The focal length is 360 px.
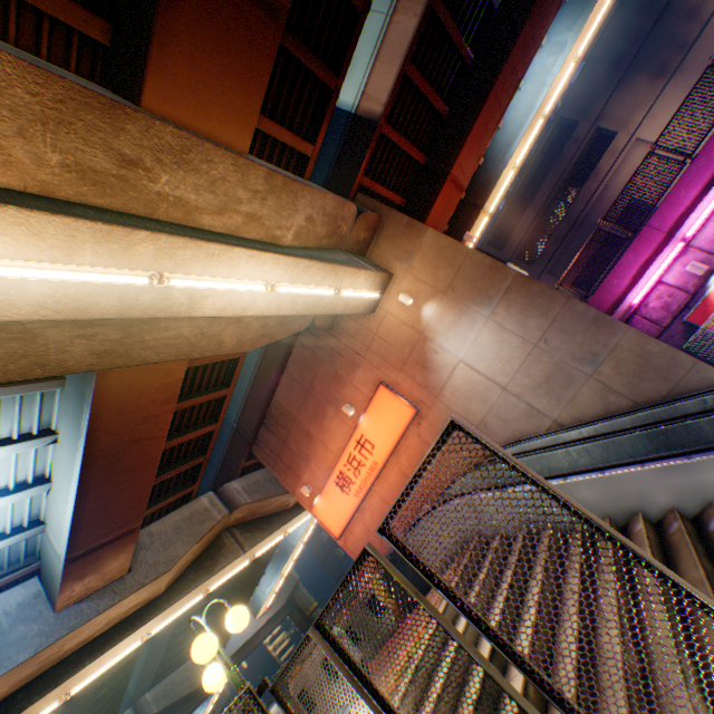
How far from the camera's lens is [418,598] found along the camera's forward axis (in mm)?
2672

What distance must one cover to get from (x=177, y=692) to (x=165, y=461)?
25718 millimetres

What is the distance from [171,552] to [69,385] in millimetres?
8649

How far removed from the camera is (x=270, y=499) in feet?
58.9

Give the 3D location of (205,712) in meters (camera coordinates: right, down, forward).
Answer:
(-17.49, 41.12, 41.31)

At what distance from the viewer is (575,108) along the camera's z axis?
94.9 feet

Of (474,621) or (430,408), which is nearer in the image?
(474,621)

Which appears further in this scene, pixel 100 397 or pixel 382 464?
pixel 382 464

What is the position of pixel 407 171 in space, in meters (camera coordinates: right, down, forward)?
(2.07, -7.56, 14.52)

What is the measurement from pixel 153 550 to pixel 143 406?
7.88m

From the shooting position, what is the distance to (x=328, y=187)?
13.0 metres

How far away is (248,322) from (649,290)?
12689 mm

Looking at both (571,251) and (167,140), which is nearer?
(167,140)

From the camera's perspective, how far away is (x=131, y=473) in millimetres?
10000

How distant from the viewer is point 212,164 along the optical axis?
6066mm

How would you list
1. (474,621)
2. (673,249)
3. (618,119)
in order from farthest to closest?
(618,119) > (673,249) > (474,621)

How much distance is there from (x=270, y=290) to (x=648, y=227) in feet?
40.3

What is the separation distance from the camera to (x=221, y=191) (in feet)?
21.2

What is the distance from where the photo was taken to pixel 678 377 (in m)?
8.34

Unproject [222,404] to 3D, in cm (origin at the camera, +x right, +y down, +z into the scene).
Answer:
(-527, 186, 1399)

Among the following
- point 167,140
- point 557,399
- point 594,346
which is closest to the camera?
point 167,140

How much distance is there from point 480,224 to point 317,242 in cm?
1322

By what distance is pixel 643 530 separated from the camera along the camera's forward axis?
495 centimetres
